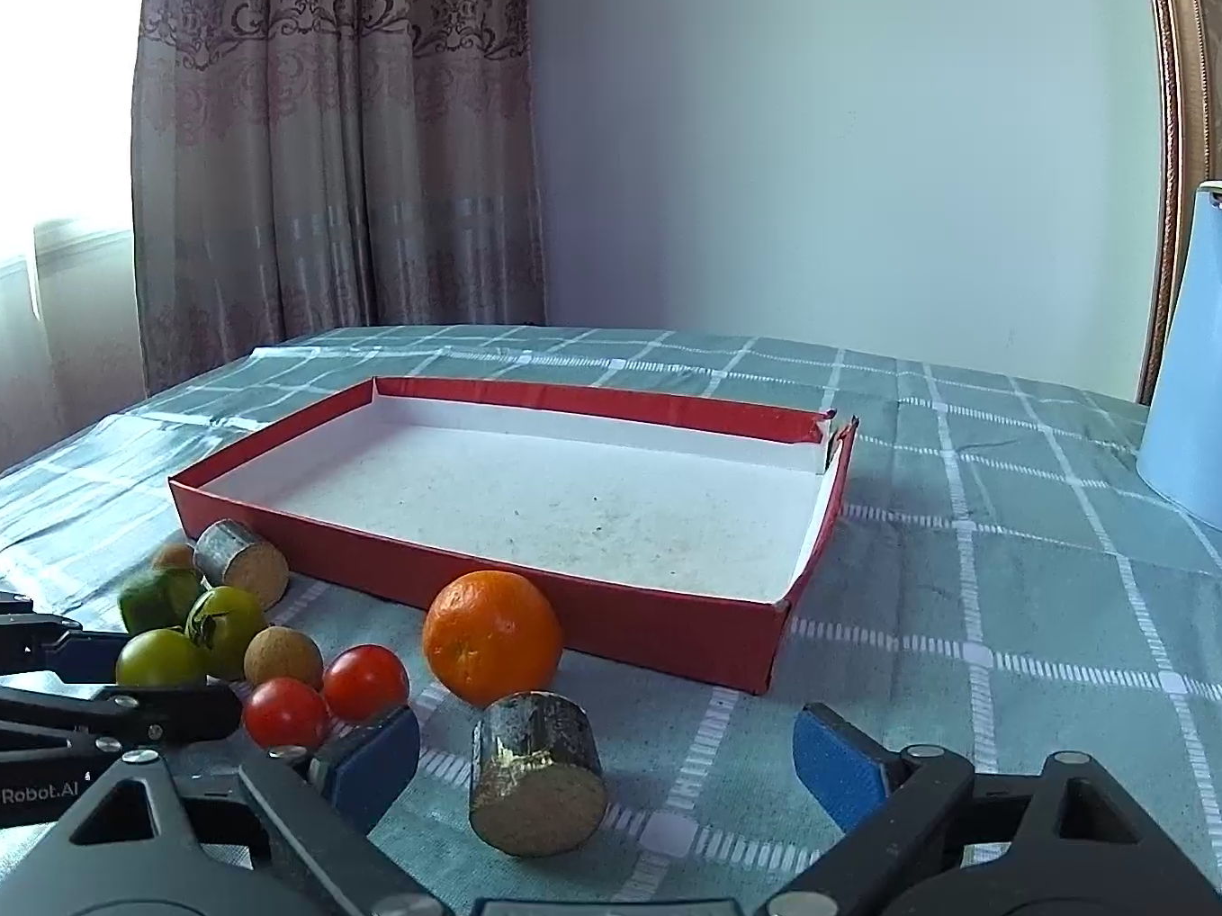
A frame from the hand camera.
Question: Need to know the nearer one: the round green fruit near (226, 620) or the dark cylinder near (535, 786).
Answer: dark cylinder

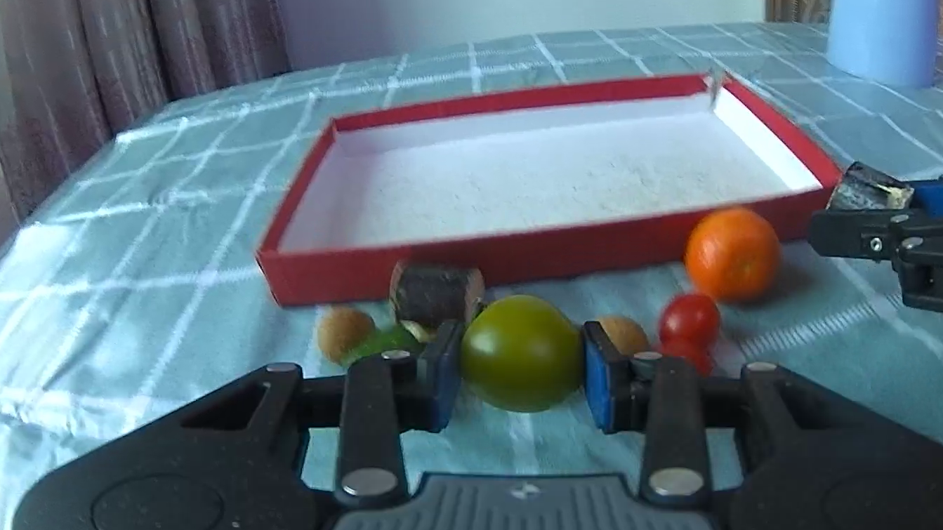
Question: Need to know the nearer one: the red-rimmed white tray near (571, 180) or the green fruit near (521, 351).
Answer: green fruit

